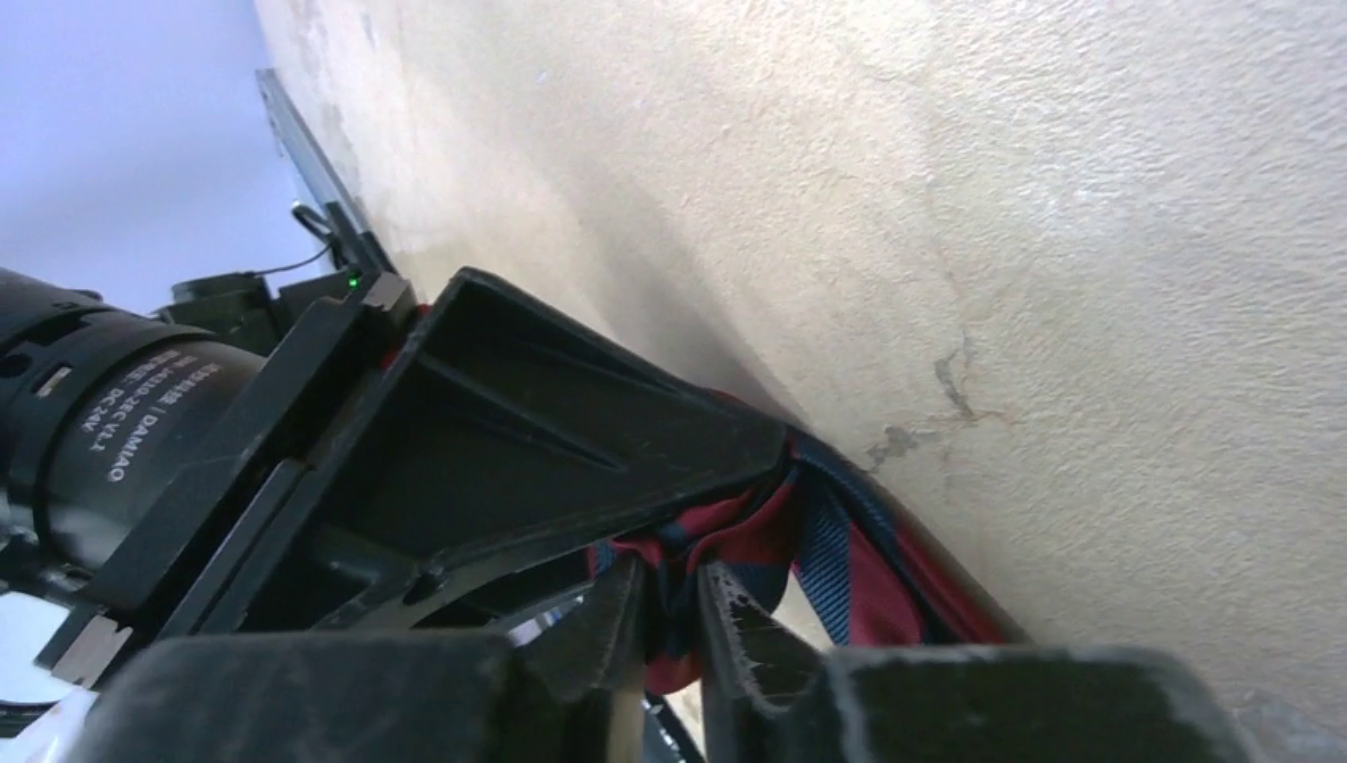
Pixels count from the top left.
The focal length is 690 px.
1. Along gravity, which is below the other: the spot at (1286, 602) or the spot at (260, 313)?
spot at (1286, 602)
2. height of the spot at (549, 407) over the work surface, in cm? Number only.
5.0
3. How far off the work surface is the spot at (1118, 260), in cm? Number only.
0.0
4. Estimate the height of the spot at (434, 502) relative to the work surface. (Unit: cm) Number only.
7.9
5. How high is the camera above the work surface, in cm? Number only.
9.7
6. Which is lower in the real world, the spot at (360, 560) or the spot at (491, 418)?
spot at (491, 418)
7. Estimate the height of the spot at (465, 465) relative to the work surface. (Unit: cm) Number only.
7.1
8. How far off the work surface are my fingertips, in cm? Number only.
4.2
